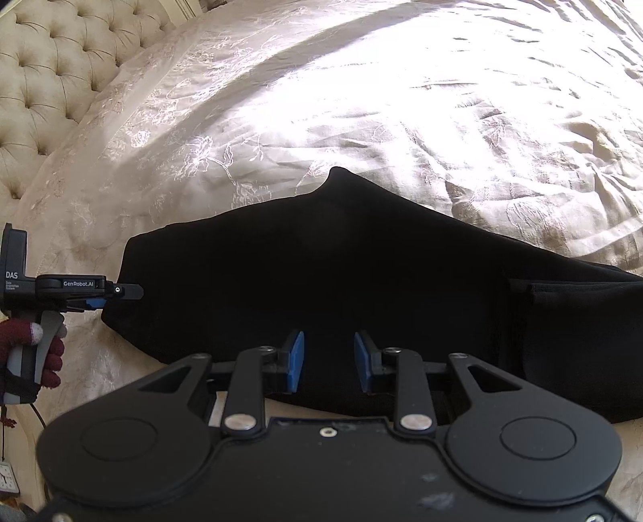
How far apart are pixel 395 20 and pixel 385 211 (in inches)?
22.59

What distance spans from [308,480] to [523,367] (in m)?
0.194

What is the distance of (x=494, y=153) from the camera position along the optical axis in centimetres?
26.3

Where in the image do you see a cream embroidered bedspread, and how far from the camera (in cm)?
[321,100], 37.4 cm

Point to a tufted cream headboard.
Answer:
(52, 72)

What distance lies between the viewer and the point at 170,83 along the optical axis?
1.950 feet

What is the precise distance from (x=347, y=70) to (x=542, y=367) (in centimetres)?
46.8

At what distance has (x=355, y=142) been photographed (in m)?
0.313

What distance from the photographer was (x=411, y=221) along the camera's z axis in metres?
0.226

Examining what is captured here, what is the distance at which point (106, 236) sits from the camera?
391mm

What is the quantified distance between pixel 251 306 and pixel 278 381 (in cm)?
17.3

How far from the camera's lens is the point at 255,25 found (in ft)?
2.286

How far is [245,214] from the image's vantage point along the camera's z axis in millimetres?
282

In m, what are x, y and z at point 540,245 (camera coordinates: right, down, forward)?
(0.184, -0.016, 0.217)

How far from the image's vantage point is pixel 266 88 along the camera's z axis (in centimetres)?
44.0

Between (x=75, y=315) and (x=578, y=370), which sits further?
(x=75, y=315)

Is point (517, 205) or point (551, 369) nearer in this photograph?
point (551, 369)

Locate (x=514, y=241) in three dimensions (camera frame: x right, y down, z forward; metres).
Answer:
(0.144, -0.017, 0.204)

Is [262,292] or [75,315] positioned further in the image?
[75,315]
